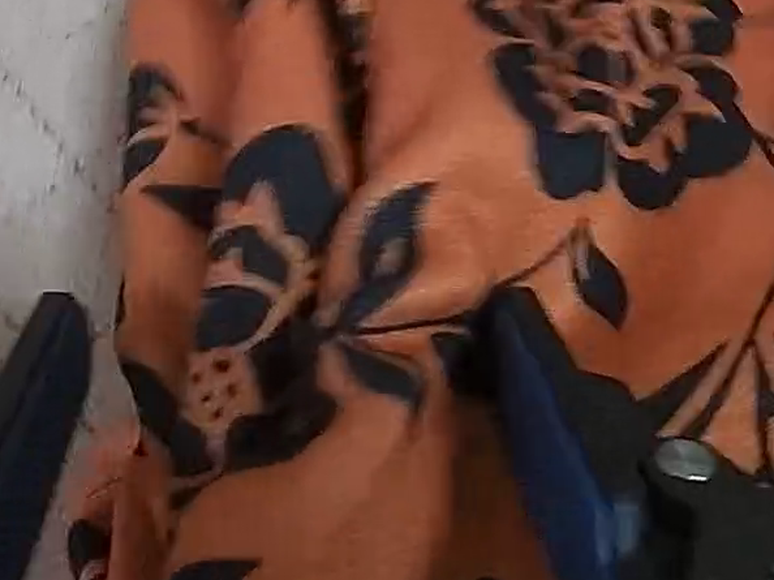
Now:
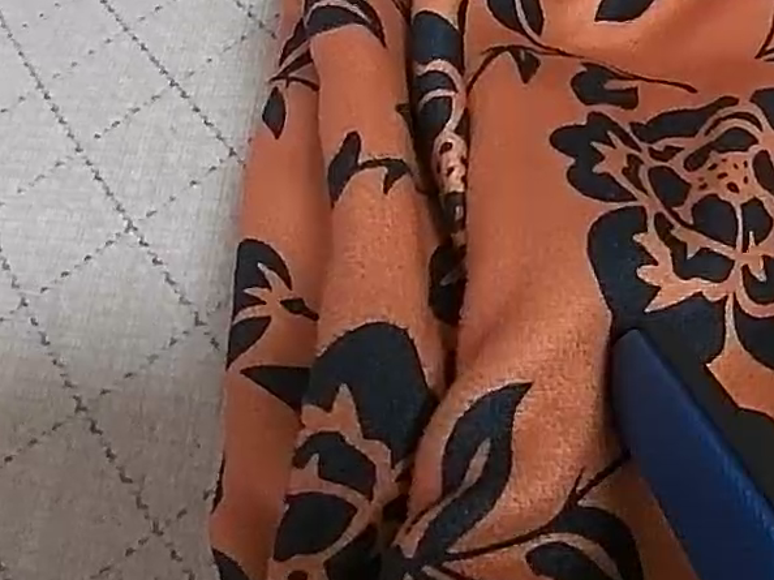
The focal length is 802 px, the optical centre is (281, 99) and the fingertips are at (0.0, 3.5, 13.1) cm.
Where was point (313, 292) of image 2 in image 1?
[213, 110]
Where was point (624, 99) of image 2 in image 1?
out of view
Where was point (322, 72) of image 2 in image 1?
out of view
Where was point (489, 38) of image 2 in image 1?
out of view
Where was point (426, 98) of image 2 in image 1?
out of view
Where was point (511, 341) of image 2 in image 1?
[418, 146]
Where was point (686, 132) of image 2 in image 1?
out of view
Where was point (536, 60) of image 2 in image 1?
out of view
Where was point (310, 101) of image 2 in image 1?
out of view
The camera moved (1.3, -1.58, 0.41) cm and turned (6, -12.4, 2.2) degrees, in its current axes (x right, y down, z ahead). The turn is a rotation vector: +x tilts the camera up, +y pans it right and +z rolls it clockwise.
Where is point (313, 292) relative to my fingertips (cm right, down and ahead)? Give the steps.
In image 1: (213, 110)
Lens distortion: small
Corrected for the turn = (213, 110) rotated by (-6, 12.4, -2.2) degrees = (390, 194)
Disparity in y = 194 - 292 = -98 px
Pixels from centre = 194 - 99 = 95 px
Depth = (focal length × move down - pixels from centre × move ahead) / disparity = (802 × (-1.58) - 95 × 0.41) / (-98) = (-1267.16 - 38.95) / (-98) = -1306.11 / (-98) = 13.3 cm
Right of the camera = (x - centre x) × depth / focal length = (313 - 281) × 13.3 / 802 = 0.5 cm
Down from the camera = (y - centre y) × depth / focal length = (292 - 99) × 13.3 / 802 = 3.2 cm
Offset = (right, down, depth) - fingertips = (0.5, 3.2, 13.3) - (0.0, 3.5, 13.1) = (0.5, -0.3, 0.2) cm
Between the fingers? yes
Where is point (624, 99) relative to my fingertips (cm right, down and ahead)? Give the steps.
In image 1: out of view, so can't triangulate
Depth by eye ≈ 15.1 cm
Right of the camera ≈ 6.9 cm
Down from the camera ≈ 0.0 cm
Offset = (right, down, depth) - fingertips = (6.9, 0.0, 15.1) - (0.0, 3.5, 13.1) = (6.9, -3.5, 2.0) cm
Between the fingers? no
